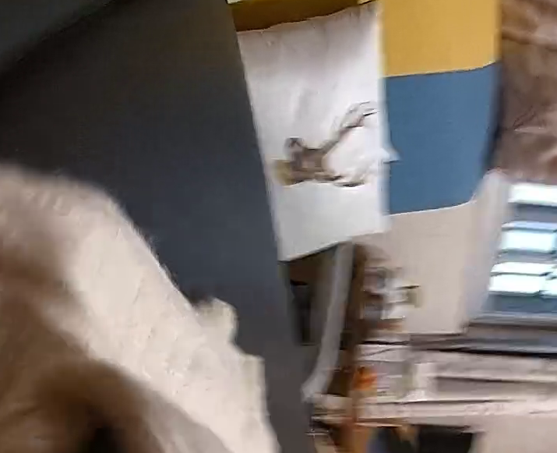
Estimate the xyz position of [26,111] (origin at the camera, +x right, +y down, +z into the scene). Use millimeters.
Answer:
(-103, -52, 180)

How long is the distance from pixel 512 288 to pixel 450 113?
125.8cm

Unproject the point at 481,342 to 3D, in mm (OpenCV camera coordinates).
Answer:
(920, 487, 1993)

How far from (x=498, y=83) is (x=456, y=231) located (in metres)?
0.685

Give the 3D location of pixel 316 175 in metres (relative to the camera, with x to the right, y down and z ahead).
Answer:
(0.075, -0.101, 0.946)

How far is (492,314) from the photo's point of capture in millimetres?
2014

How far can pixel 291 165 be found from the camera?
908 millimetres

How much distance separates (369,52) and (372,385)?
4.115 ft

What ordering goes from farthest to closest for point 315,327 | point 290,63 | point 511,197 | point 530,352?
1. point 530,352
2. point 511,197
3. point 315,327
4. point 290,63

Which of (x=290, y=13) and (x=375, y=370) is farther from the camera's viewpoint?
(x=375, y=370)

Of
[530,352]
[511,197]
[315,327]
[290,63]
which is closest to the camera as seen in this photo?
[290,63]

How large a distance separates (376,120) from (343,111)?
0.086 metres

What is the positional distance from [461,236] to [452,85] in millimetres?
789

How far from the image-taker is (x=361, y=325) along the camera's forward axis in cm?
156.3

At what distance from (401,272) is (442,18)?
1.056 meters

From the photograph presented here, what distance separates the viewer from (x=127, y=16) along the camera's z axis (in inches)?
10.07

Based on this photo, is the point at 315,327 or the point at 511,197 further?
the point at 511,197

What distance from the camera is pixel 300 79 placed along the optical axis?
813 millimetres

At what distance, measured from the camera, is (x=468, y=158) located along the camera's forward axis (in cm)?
112.5

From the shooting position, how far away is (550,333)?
6.377ft

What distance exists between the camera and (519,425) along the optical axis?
7.986 ft

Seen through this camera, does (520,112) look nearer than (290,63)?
No

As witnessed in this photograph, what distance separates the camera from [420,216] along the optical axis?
5.203 ft
